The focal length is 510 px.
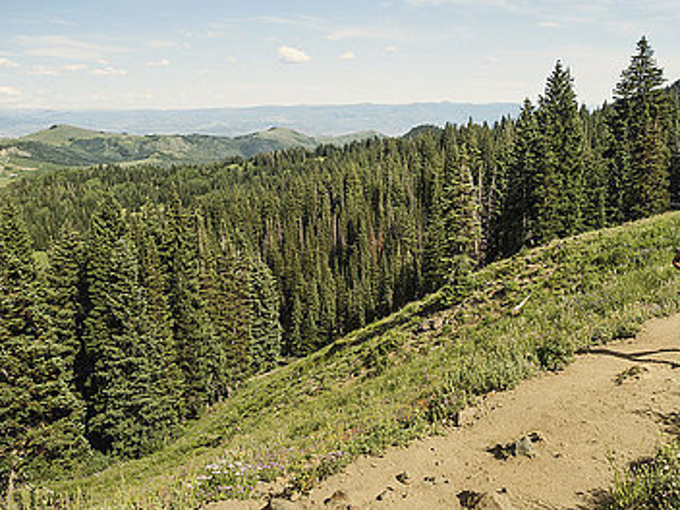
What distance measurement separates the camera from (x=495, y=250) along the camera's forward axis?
202ft

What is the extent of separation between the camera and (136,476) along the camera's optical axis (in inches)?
966

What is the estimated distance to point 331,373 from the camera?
25.6 meters

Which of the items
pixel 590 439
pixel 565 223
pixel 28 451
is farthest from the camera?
pixel 565 223

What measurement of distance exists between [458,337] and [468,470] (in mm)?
11130

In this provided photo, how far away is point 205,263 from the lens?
202 ft

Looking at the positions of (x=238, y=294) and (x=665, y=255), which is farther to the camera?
(x=238, y=294)

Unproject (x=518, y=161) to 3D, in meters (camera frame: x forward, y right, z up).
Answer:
(50.42, 18.58, 9.68)

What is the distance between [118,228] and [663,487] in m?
43.9

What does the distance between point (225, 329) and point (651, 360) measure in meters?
49.3

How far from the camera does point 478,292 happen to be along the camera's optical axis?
25.5 meters

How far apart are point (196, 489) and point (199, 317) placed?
131 ft

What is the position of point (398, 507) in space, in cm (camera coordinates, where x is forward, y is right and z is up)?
(801, 95, -388)

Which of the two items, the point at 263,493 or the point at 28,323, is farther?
the point at 28,323

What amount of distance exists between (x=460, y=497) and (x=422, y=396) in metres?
5.02

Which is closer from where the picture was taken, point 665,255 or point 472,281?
point 665,255

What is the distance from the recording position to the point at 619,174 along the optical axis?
63.1 m

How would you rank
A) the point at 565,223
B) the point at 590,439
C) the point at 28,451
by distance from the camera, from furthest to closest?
the point at 565,223 → the point at 28,451 → the point at 590,439

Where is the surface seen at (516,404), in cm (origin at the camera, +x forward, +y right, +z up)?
(1045, 372, -311)

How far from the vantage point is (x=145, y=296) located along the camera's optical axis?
4290 centimetres

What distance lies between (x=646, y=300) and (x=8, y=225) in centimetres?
4329

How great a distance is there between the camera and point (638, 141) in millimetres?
45965

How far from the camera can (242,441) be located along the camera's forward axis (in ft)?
55.8
